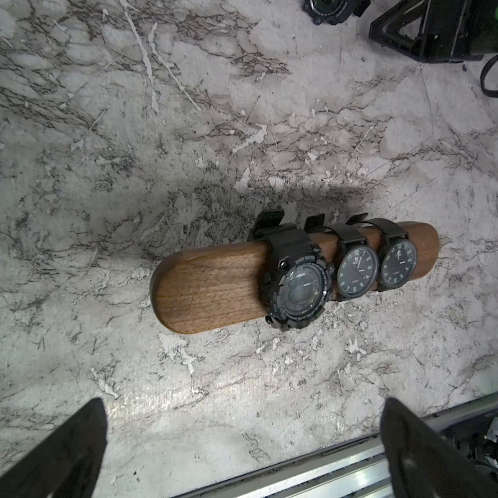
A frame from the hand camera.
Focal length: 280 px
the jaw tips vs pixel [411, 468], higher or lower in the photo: Higher.
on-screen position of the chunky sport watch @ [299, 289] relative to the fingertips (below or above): Above.
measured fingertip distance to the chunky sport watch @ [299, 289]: 10.0cm.
